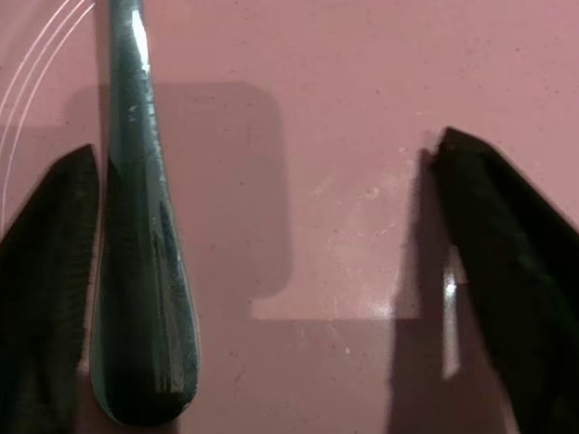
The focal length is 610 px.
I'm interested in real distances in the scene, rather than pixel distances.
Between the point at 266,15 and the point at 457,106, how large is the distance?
0.166 ft

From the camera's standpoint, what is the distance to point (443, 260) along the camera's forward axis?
5.26 inches

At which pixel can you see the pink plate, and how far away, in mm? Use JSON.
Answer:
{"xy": [366, 25], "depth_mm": 150}

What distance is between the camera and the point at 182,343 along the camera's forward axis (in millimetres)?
121

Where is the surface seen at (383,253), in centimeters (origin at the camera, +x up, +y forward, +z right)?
(-0.8, 13.3, 1.9)

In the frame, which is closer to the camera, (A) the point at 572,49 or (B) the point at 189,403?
(B) the point at 189,403

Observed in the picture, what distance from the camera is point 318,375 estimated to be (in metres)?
0.122

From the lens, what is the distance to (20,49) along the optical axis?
0.126 metres

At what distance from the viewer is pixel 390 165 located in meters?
0.140

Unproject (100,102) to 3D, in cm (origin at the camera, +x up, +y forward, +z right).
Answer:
(2.6, 13.2, -4.3)

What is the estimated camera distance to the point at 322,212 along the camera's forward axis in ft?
0.439

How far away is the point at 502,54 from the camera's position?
0.152 m

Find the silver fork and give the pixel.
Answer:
(137, 275)

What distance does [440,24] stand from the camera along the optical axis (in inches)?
6.01

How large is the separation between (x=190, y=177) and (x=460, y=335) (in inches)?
2.57

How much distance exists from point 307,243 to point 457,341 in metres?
0.036

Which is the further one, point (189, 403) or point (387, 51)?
point (387, 51)
